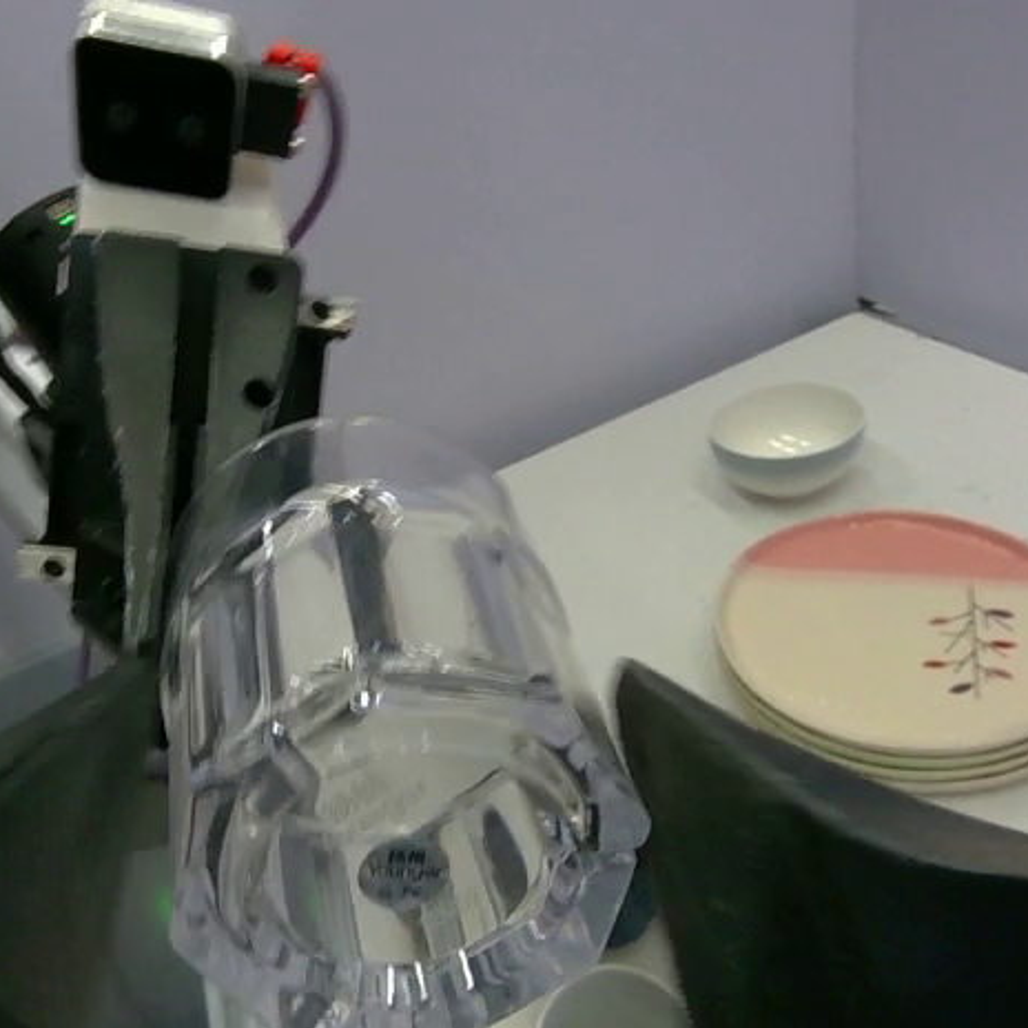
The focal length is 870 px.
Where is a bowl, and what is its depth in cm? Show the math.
Location: (783, 441)
Opposite edges: (710, 440), (860, 440)
Size in the image = 860 − 710 = 150 px
True size ≈ 11.1 cm
Distance = focal length × true size ÷ size in the image = 870 × 11.1 ÷ 150 = 64.4 cm
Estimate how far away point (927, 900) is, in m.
0.061
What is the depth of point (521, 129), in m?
0.770
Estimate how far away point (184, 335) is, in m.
0.223
